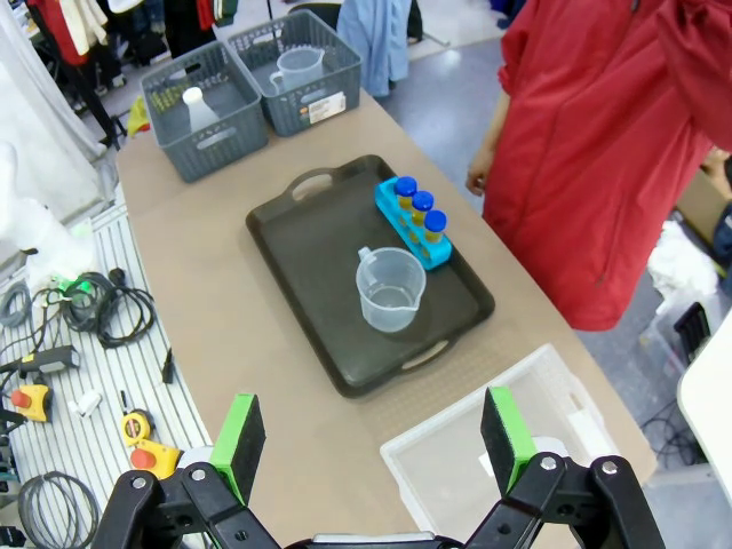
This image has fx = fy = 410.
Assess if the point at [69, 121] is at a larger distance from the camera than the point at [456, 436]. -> yes
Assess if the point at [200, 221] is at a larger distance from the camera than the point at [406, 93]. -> no
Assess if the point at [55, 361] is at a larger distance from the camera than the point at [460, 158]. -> no
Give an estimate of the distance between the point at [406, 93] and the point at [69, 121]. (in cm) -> 190 centimetres
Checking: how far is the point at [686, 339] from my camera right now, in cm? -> 128 centimetres
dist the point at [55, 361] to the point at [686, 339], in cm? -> 203 centimetres
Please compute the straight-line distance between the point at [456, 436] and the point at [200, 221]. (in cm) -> 60 centimetres
